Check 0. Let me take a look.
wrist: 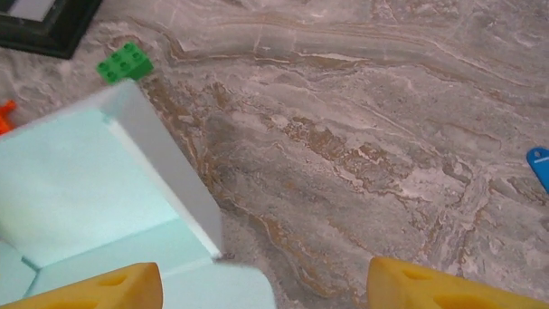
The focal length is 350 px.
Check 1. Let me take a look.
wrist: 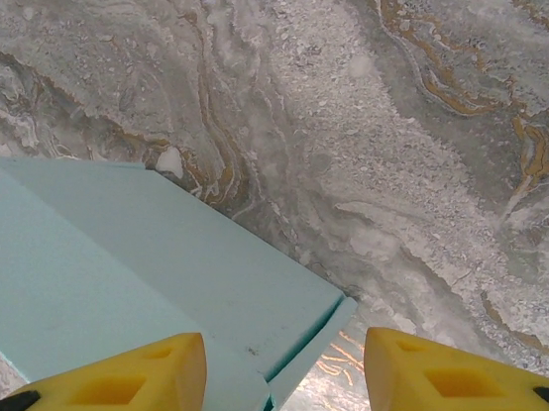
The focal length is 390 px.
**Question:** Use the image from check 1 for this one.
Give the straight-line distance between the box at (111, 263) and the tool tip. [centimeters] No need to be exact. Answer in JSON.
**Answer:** {"answer_cm": 7}

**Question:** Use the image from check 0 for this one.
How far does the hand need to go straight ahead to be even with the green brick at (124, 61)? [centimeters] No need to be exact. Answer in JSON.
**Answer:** {"answer_cm": 29}

